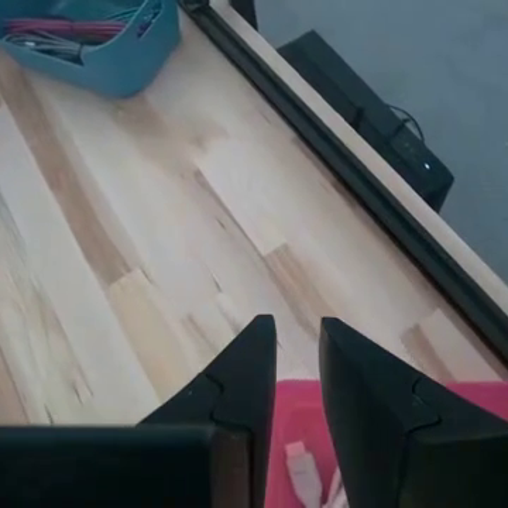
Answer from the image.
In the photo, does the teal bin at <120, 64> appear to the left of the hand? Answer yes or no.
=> Yes.
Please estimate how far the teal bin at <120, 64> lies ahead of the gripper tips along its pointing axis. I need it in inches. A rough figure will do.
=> 15 in.
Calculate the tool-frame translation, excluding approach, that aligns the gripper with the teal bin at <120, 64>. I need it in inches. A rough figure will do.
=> Left 6 in and up 3 in.
